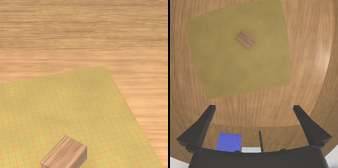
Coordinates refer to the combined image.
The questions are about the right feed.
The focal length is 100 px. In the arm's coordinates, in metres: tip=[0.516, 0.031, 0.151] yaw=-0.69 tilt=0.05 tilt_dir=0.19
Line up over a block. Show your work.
Block: pixel (245, 40)
Going straight down, the gripper lands at: (249, 65)
Gap right in the picture: about -0.014 m
Gap up in the picture: about 0.089 m
Picture right, in the arm's axes = (cos(yaw), sin(yaw)) = (cos(-0.69), sin(-0.69)) = (0.771, -0.637)
Picture up, in the arm's axes = (-sin(yaw), cos(yaw)) = (0.637, 0.771)
Move = gap right * picture right + gap up * picture up = -0.014 * (0.771, -0.637) + 0.089 * (0.637, 0.771) = (0.046, 0.078) m
Target = tip + move = (0.516, 0.031) + (0.046, 0.078) = (0.562, 0.109) m
Distance to move = sqrt(0.046^2 + 0.078^2) = 0.091 m
Lined up to begin with (within 0.02 m)? 0.091 >= 0.02, so no
